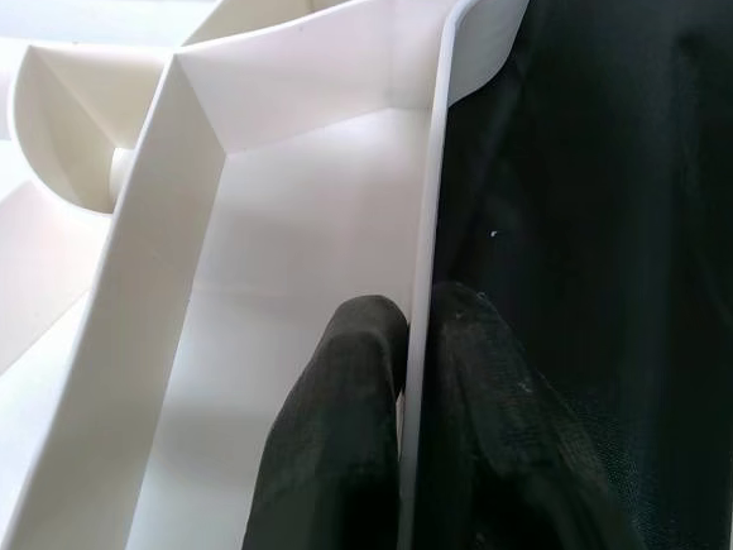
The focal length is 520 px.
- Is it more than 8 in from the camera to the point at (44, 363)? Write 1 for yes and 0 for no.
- 0
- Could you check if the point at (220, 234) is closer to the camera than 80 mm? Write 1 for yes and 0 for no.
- 0
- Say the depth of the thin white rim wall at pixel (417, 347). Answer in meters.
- The camera is 0.073 m from the thin white rim wall at pixel (417, 347).
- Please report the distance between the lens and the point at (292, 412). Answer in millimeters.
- Roughly 66 mm.
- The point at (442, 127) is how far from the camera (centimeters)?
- Around 8.3 cm.
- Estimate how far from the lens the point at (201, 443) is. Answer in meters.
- The point at (201, 443) sits about 0.120 m away.
